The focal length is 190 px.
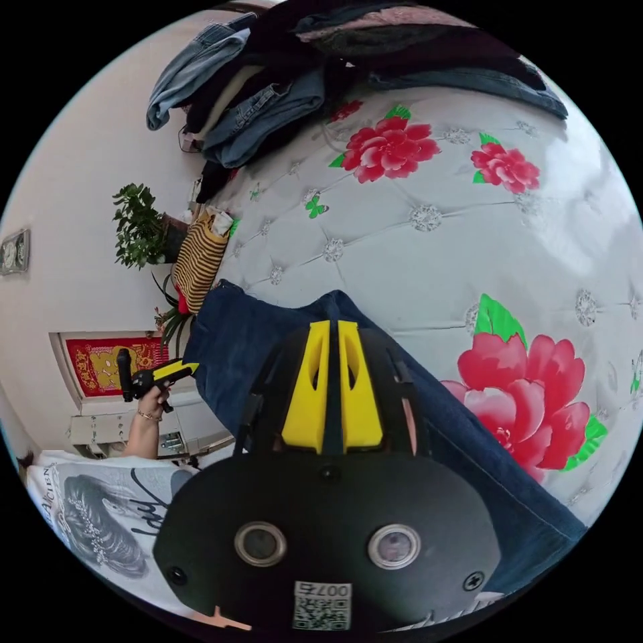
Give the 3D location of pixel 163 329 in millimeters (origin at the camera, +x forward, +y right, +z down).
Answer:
(893, -962, 15)

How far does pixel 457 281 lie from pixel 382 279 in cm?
6.7

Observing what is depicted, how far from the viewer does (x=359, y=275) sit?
0.183 meters

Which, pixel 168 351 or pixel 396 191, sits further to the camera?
pixel 168 351

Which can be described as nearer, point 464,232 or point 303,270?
point 464,232

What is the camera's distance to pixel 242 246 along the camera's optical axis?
34.6 cm

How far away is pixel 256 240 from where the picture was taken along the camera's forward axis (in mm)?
311

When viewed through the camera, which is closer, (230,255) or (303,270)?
(303,270)

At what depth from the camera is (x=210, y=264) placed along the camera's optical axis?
1.332ft

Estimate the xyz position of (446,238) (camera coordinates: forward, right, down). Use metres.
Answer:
(0.130, 0.105, -0.075)

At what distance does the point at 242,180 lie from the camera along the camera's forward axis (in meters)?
0.389

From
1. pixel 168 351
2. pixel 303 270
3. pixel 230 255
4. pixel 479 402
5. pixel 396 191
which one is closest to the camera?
pixel 479 402

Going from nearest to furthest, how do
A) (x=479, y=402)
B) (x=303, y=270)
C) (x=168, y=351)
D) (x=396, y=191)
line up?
(x=479, y=402) → (x=396, y=191) → (x=303, y=270) → (x=168, y=351)

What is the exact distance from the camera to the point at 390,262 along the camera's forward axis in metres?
0.163

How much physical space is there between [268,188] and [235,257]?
0.159 m

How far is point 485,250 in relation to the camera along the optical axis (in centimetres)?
11.0

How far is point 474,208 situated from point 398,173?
9.0 cm

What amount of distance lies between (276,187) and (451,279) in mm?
326

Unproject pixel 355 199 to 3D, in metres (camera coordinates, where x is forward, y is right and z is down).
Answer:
(0.186, 0.037, -0.147)

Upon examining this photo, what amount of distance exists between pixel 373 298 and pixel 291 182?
25.4 centimetres

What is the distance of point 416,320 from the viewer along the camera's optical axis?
0.487 ft

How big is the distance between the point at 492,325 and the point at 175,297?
1.276 metres

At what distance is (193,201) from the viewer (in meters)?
0.725
